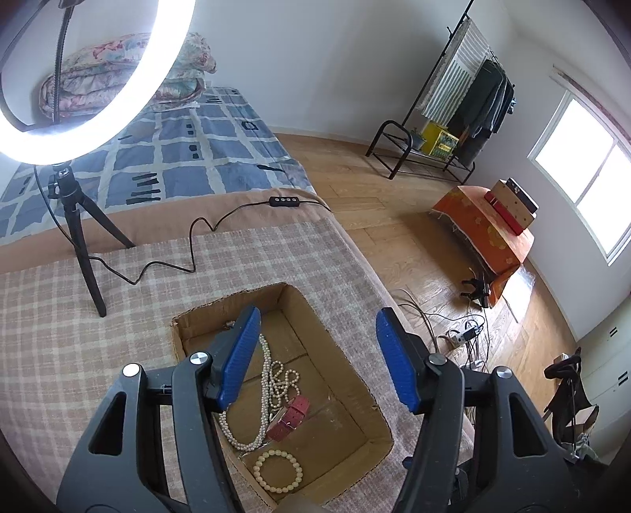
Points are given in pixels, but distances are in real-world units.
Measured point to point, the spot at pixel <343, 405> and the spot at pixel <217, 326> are 20.1 centimeters apart.
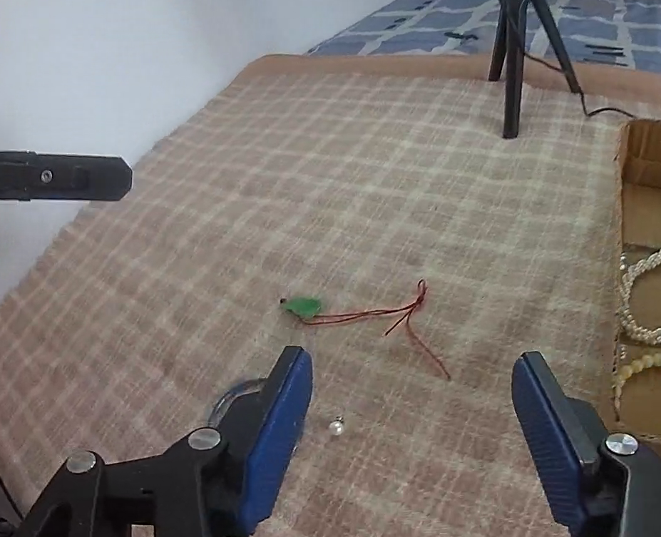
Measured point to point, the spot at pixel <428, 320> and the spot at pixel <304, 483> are 13.1 centimeters apart.
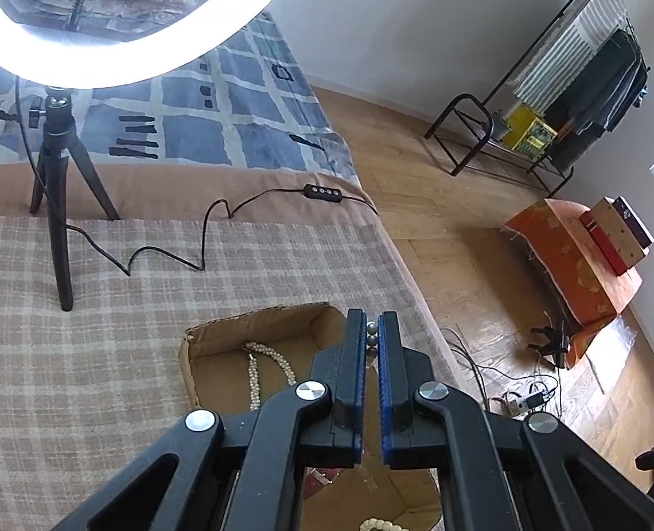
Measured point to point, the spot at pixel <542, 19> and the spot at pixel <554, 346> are 197.9 centimeters apart.
